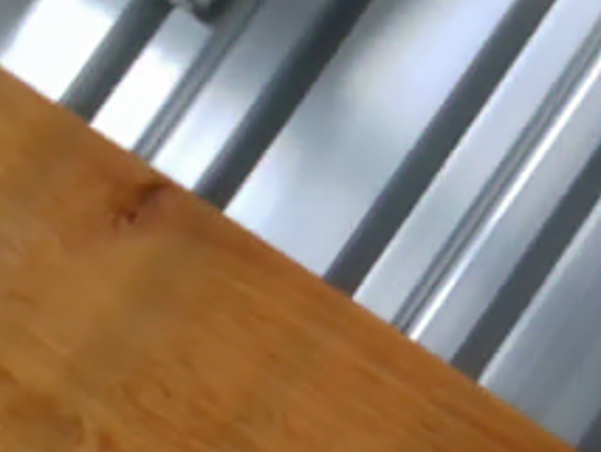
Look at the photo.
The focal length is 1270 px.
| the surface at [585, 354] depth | 32.9 cm. |
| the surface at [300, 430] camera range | 33.3 cm. |
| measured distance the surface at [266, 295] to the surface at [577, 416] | 8.7 cm. |
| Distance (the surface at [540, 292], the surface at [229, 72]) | 9.9 cm. |
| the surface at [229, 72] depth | 34.4 cm. |
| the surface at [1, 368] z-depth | 34.2 cm. |
